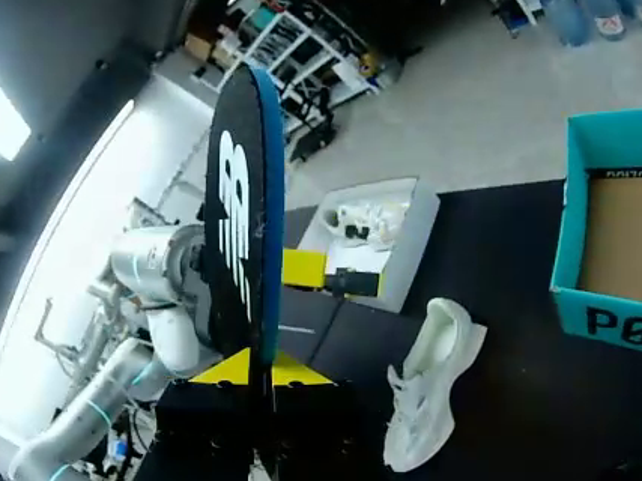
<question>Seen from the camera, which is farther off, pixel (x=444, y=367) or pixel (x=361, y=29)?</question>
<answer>pixel (x=361, y=29)</answer>
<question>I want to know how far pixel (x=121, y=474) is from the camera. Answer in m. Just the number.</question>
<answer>1.3</answer>
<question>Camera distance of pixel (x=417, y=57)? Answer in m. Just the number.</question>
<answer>3.0</answer>
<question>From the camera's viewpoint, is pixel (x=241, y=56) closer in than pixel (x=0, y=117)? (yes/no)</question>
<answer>no</answer>
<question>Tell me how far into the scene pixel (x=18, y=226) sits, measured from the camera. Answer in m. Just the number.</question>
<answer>3.1</answer>
